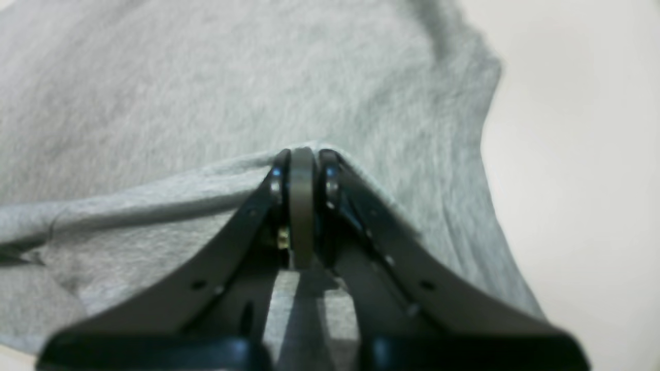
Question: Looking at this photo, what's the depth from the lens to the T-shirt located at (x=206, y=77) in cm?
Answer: 22

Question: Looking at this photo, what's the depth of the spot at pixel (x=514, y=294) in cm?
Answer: 14

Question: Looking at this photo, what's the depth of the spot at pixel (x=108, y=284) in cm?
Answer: 16

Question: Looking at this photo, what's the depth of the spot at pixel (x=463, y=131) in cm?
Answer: 17

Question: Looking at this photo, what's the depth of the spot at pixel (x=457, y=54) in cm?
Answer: 19

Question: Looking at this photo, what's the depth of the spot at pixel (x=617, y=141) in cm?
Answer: 16

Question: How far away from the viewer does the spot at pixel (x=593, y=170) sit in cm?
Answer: 16

